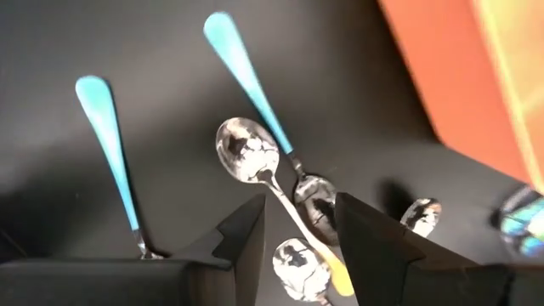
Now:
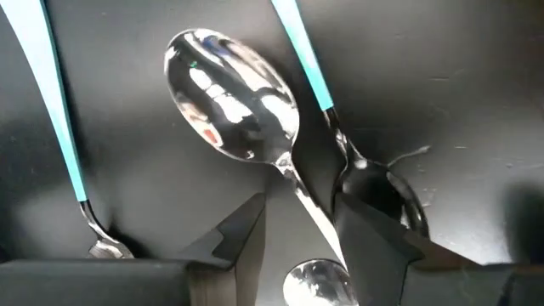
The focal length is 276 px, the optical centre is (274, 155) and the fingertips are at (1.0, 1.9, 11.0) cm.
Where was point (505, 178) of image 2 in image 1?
[377, 177]
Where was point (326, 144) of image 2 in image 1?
[289, 168]
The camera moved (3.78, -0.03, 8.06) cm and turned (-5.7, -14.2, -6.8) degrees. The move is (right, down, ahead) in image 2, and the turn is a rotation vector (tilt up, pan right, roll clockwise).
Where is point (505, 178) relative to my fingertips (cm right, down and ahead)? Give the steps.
Match in image 1: (377, 177)
Lens distortion: small
Without the rotation = (377, 177) rotated by (5.7, 14.2, 6.8) degrees = (462, 169)
Disparity in x = 462 - 505 = -43 px
Pixels from centre = 462 - 274 = 188 px
Depth = (focal length * move right - pixels from centre * move ahead) / disparity = (276 * 3.78 - 188 * 8.06) / (-43) = (1043.28 - 1515.28) / (-43) = -472 / (-43) = 11.0 cm
Right of the camera = (x - centre x) * depth / focal length = (505 - 274) * 11.0 / 276 = 9.2 cm
Down from the camera = (y - centre y) * depth / focal length = (178 - 155) * 11.0 / 276 = 0.9 cm
Offset = (right, down, depth) - fingertips = (9.2, 0.9, 11.0) - (1.0, 1.9, 11.0) = (8.2, -1.0, 0.0) cm
Is that point where the fingertips would close? no
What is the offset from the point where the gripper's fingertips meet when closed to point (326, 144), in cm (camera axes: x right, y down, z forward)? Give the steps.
Match in image 1: (289, 168)
Lens distortion: small
Without the rotation = (289, 168) rotated by (5.7, 14.2, 6.8) degrees = (360, 146)
Disparity in x = 360 - 326 = 34 px
Pixels from centre = 360 - 274 = 86 px
Depth = (focal length * move right - pixels from centre * move ahead) / disparity = (276 * 3.78 - 86 * 8.06) / 34 = (1043.28 - 693.16) / 34 = 350.12 / 34 = 10.3 cm
Right of the camera = (x - centre x) * depth / focal length = (326 - 274) * 10.3 / 276 = 1.9 cm
Down from the camera = (y - centre y) * depth / focal length = (144 - 155) * 10.3 / 276 = -0.4 cm
Offset = (right, down, depth) - fingertips = (1.9, -0.4, 10.3) - (1.0, 1.9, 11.0) = (0.9, -2.3, -0.7) cm
Is that point where the fingertips would close? no
